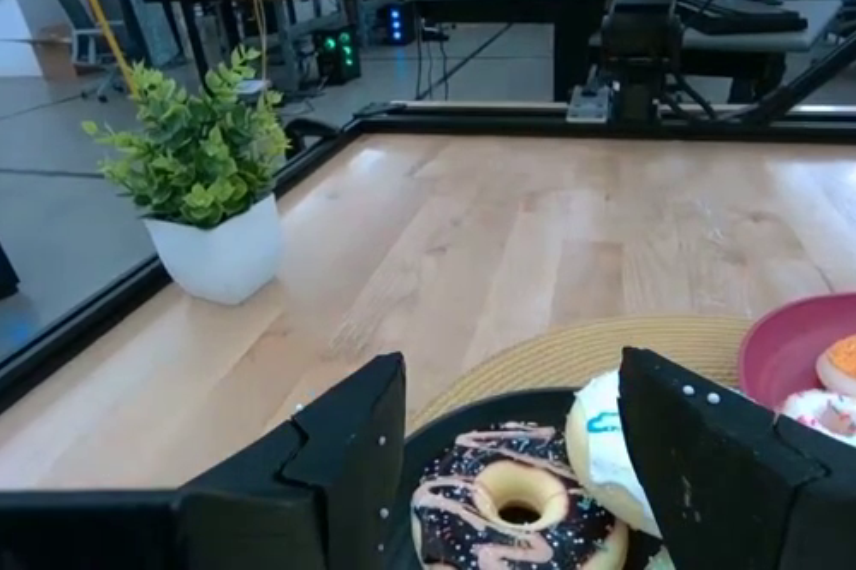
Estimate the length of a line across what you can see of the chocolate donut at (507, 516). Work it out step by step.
Actual span ≈ 6.9 cm
Opposite edges: (413, 496), (588, 496)
Apparent span = 588 - 413 = 175 px
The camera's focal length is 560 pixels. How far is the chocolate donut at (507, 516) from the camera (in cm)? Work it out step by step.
Depth = focal length × actual span / apparent span = 560 × 6.9 / 175 = 22.1 cm
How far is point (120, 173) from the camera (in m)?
0.362
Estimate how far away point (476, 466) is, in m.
0.232
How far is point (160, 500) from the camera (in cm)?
3.5
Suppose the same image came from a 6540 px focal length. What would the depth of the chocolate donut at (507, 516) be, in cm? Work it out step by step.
Depth = focal length × actual span / apparent span = 6540 × 6.9 / 175 = 257.9 cm
